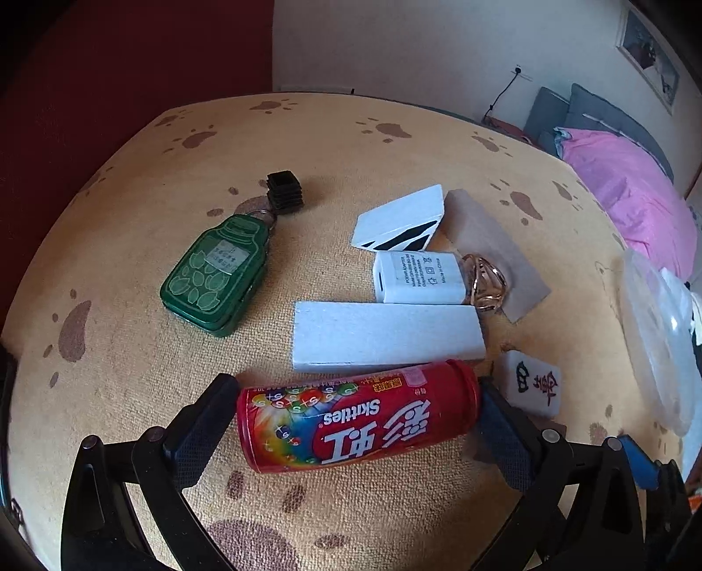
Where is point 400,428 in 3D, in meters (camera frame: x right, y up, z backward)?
(0.017, -0.045, -0.085)

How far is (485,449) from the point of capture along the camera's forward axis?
106 millimetres

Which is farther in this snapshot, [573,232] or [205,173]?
[573,232]

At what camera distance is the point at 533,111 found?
3.612 feet

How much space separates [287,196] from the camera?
0.502 feet

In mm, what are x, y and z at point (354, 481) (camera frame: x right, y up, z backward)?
(1, -77, -95)

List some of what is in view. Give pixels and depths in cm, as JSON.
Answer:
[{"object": "mahjong tile", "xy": [533, 384], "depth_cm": 10.6}, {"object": "black ribbed cap", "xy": [285, 191], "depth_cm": 15.1}, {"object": "green bottle-shaped tin", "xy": [217, 275], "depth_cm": 11.8}, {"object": "long white block", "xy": [386, 334], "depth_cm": 11.7}, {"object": "paw-print cloth", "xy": [395, 154], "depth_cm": 23.1}, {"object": "white power adapter", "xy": [419, 277], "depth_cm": 12.8}]

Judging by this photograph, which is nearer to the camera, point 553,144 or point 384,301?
point 384,301

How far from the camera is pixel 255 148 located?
0.22m

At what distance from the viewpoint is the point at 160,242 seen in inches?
5.82

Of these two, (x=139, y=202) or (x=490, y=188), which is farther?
(x=490, y=188)

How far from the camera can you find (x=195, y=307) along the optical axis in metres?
0.11

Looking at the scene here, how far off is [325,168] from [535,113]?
71.36 inches

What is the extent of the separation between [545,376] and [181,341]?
18.7 centimetres

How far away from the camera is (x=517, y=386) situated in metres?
0.10

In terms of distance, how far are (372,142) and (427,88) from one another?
1.42 m

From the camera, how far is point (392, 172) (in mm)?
212
